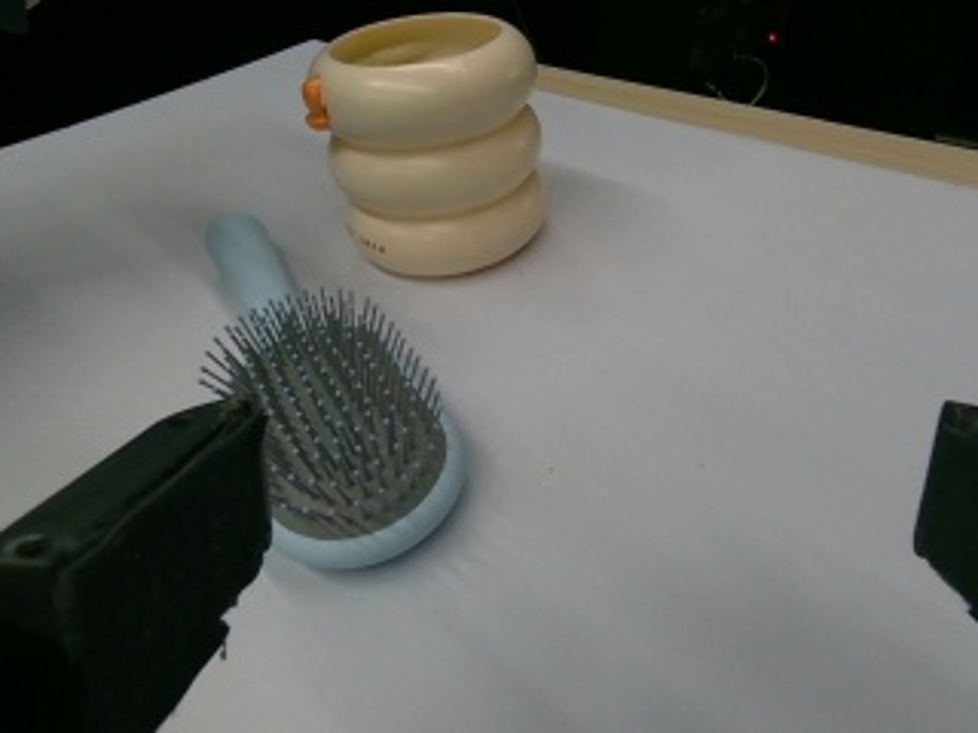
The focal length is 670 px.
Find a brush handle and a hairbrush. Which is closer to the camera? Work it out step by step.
Brush handle: pixel (239, 245), depth ~ 31.8 cm
Hairbrush: pixel (313, 358), depth ~ 22.2 cm
Comparison: 22.2 < 31.8
Closer to the camera: hairbrush
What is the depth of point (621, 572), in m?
0.20
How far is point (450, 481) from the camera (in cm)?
21.7
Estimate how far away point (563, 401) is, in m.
0.26
